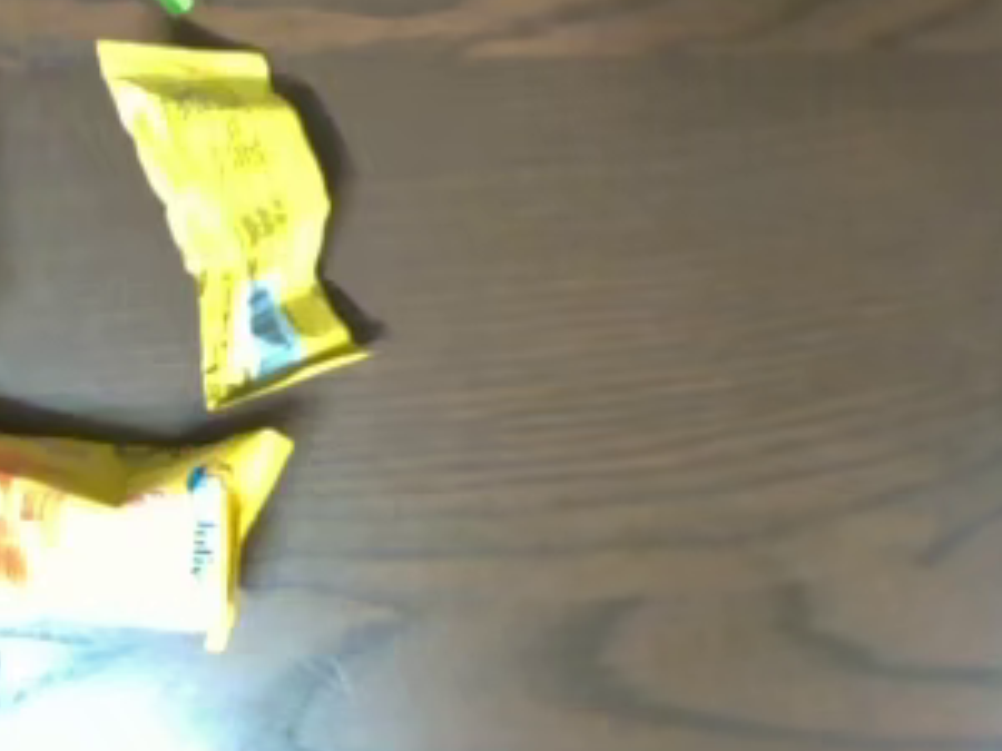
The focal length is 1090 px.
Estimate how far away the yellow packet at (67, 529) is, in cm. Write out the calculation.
Real size ≈ 5.1 cm
Opposite edges: (62, 619), (73, 443)
Size in the image = sqrt((73 - 62)^2 + (619 - 443)^2) = 176 px
Distance = focal length * real size / size in the image = 1090 * 5.1 / 176 = 31.6 cm
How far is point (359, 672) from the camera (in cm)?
34.3
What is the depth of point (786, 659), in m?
0.362
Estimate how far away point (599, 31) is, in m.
0.366
